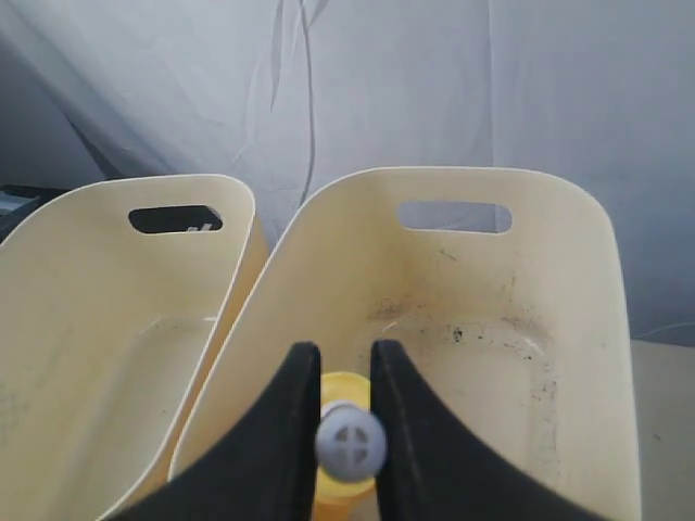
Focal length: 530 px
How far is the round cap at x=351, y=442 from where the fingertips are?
Approx. 3.1 centimetres.
